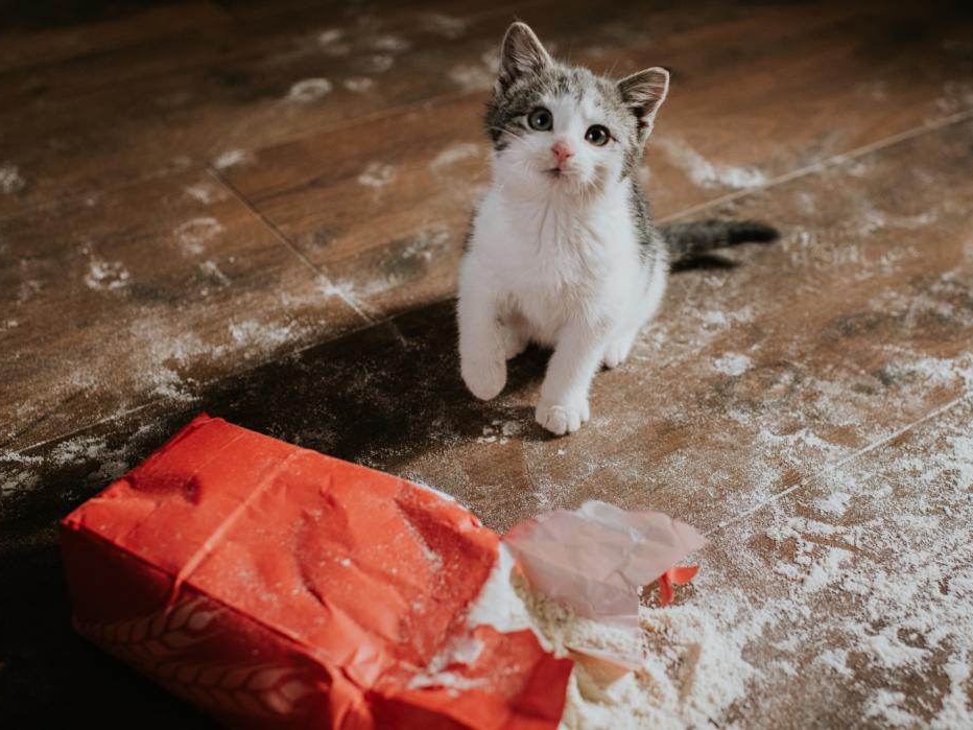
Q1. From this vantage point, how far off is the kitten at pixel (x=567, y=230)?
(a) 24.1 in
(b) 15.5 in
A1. a

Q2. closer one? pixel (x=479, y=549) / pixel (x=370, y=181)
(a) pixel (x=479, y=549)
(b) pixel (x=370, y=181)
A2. a

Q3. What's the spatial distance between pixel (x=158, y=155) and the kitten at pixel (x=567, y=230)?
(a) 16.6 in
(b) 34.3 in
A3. a

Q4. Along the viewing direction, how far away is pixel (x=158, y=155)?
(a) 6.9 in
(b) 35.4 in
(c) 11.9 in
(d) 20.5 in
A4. b

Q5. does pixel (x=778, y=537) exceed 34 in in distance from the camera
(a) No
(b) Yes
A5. a

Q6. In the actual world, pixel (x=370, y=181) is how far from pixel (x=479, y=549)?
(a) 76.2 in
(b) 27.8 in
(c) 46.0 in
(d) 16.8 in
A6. d

